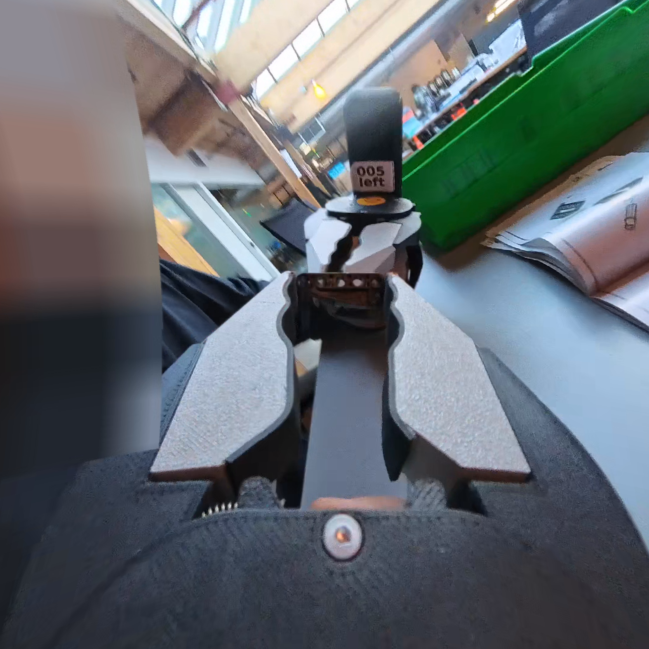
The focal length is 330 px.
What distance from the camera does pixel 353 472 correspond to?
0.715ft

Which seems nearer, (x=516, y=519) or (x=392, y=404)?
(x=516, y=519)

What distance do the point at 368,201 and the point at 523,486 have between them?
26.4cm

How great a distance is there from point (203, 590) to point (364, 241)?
0.667 ft

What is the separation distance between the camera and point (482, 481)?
6.2 cm

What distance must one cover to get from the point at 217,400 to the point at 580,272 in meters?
0.20

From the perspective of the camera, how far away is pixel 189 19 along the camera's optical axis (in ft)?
12.78

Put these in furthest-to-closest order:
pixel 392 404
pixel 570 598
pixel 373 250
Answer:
pixel 373 250 → pixel 392 404 → pixel 570 598

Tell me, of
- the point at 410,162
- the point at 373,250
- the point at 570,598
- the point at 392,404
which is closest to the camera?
the point at 570,598

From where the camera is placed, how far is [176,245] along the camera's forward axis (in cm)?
101.4

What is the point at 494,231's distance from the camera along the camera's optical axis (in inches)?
13.40

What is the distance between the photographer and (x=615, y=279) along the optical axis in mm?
181

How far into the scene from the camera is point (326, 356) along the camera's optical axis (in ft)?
1.31

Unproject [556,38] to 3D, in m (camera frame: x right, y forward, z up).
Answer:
(0.916, 1.199, 1.127)

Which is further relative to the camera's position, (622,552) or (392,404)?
(392,404)

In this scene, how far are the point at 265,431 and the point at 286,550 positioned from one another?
24mm

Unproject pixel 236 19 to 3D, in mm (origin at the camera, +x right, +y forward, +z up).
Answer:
(-1240, 4616, 4389)

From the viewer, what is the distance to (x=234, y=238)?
4931mm

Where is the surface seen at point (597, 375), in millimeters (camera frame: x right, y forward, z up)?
(130, 151, -23)

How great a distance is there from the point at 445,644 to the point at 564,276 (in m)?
0.24

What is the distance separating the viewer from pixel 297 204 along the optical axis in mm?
1637

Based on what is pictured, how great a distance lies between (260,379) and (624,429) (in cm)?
14.5
